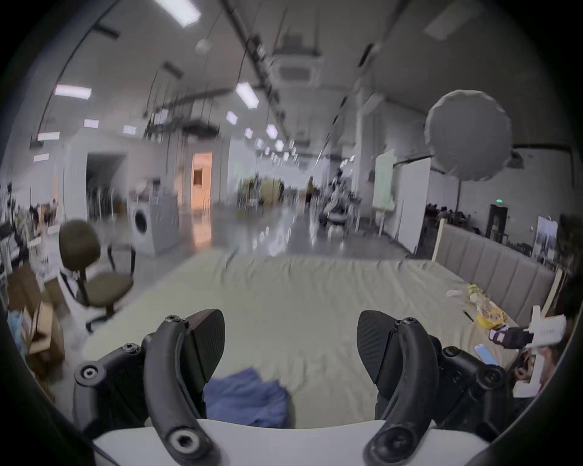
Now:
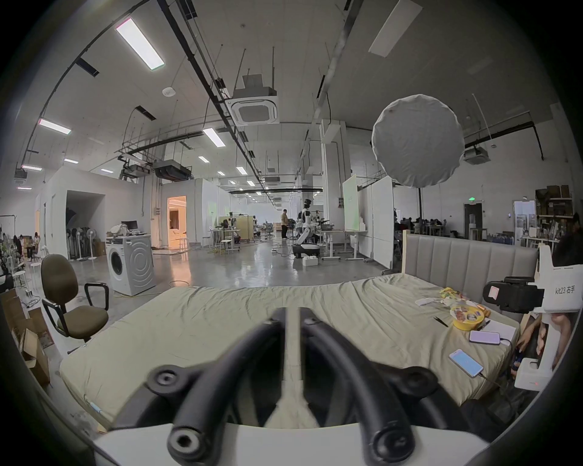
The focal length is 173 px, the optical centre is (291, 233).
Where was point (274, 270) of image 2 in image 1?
[296, 236]
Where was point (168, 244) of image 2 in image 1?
[191, 203]
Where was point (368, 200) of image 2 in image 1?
[401, 180]
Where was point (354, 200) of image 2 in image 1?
[387, 177]
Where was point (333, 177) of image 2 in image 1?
[366, 150]
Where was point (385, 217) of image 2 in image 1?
[417, 201]
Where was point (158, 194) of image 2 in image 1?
[184, 151]
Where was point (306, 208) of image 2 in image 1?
[337, 179]
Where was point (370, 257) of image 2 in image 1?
[395, 237]
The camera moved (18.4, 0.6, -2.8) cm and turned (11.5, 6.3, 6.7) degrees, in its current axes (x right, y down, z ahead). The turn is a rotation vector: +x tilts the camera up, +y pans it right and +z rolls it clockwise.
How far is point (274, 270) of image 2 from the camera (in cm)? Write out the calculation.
In image 1: (296, 236)
Lens distortion: small
Without the rotation = (296, 236) rotated by (-11.5, -6.3, -6.7) degrees = (279, 272)
Shift in x = 279 − 274 = 5 px, too small to triangulate
Depth by eye ≈ 355.2 cm
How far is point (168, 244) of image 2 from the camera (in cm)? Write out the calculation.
In image 1: (191, 203)
Lens distortion: too large to triangulate
Depth by eye ≈ 607.8 cm
